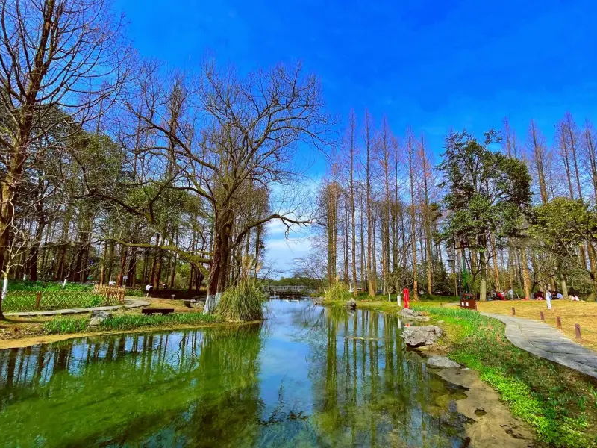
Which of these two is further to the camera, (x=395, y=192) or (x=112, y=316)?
(x=395, y=192)

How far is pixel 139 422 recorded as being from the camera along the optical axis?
12.2ft

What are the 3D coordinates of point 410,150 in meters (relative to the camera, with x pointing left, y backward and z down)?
(-9.98, -27.59, -6.58)

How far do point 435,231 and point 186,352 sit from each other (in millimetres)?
24690

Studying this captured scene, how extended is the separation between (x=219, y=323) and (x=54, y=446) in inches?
366

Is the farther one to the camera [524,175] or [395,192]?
[395,192]

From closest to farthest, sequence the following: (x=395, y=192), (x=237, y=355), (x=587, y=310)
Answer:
1. (x=237, y=355)
2. (x=587, y=310)
3. (x=395, y=192)

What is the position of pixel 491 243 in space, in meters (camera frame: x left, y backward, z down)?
(-14.36, -23.09, 1.43)

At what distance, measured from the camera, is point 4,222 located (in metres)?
7.64

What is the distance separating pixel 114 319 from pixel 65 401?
20.7 ft

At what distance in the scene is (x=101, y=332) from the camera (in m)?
9.19

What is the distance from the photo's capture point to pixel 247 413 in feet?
14.0

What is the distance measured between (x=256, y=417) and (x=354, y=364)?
367cm

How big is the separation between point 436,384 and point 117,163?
44.3ft

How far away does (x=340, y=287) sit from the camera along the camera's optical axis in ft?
82.4

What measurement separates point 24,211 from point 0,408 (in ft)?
16.6

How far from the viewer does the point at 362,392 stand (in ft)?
17.5

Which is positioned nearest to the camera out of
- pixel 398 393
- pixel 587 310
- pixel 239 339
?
pixel 398 393

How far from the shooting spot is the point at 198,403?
14.6ft

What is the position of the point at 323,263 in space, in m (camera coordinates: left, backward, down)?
(-2.49, -30.70, 4.03)

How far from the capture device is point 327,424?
4.06m

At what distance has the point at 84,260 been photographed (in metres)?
25.2

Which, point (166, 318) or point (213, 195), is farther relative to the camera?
point (213, 195)
